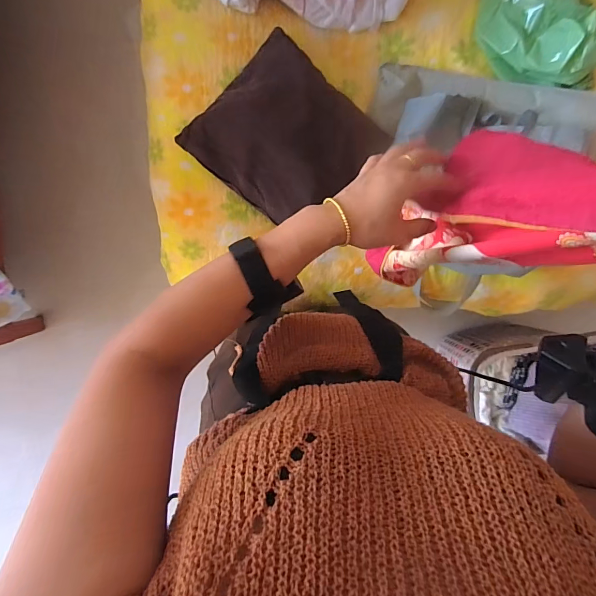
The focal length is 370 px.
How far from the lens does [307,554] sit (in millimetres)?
161

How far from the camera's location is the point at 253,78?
2.639 feet

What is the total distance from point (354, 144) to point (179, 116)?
397 mm

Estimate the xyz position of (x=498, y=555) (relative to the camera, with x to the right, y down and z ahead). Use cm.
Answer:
(9.2, 11.7, 16.9)

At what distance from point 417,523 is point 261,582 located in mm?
78

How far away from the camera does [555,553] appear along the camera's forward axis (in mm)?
171

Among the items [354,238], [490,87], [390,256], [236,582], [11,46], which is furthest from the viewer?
[11,46]

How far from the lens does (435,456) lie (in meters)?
0.21

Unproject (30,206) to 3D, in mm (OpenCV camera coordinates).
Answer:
(-905, -310, 1252)

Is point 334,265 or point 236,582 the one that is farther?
point 334,265

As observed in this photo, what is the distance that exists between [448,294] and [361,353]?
678 mm

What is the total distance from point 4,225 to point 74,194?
0.29 meters

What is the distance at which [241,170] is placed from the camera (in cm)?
81.4

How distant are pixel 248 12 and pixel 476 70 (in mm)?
570

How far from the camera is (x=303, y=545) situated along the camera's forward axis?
16.4 centimetres

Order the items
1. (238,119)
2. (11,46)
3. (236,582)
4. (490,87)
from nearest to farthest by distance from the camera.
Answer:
(236,582) → (238,119) → (490,87) → (11,46)

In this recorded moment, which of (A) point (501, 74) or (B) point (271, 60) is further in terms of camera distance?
(A) point (501, 74)

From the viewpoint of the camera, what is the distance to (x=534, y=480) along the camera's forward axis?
0.20 meters

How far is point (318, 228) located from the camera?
31.4cm

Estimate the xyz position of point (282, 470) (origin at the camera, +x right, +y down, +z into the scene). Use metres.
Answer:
(-0.008, 0.088, 0.190)

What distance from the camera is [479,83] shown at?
2.950ft

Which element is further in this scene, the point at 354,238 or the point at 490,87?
the point at 490,87

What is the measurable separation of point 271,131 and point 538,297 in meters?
0.77
